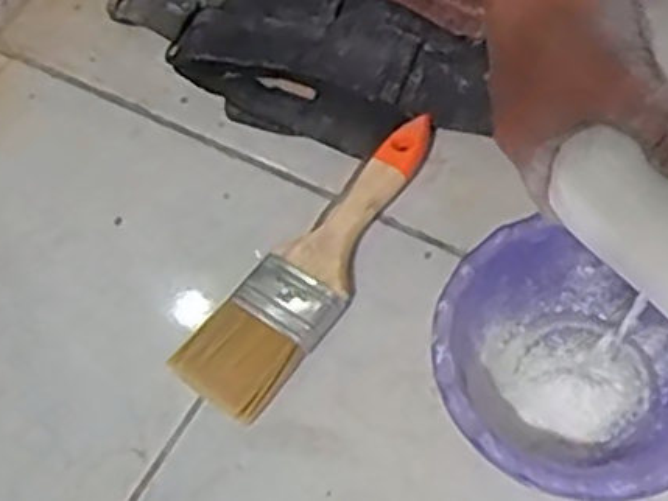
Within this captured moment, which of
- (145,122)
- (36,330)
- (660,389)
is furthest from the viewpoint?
(145,122)

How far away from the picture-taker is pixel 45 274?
0.506 meters

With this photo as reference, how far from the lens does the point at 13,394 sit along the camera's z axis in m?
0.470

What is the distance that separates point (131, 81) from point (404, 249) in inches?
7.88

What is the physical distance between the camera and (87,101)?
0.562 m

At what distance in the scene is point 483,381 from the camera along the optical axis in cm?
44.0

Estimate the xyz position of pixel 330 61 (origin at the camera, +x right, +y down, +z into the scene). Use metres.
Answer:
(-0.002, -0.103, 0.515)

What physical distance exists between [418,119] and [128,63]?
18.9 cm

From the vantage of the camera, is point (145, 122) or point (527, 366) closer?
point (527, 366)

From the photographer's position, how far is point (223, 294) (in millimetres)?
490

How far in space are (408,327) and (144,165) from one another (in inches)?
7.20

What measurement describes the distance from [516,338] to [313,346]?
9.8cm

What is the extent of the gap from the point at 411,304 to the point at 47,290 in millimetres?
190

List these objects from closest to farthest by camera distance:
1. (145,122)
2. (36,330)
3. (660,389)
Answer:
(660,389) → (36,330) → (145,122)

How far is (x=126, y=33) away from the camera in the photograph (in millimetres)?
589

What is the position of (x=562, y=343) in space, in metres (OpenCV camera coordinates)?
(0.110, 0.045, 0.450)

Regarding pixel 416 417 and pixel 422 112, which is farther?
pixel 422 112

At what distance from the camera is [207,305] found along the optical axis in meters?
0.487

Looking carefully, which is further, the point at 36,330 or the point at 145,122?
the point at 145,122

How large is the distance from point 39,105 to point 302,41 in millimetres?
165

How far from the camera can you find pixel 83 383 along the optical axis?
47.0 cm

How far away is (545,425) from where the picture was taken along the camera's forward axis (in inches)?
16.82

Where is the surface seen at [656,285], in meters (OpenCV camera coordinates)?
(0.120, 0.013, 0.348)
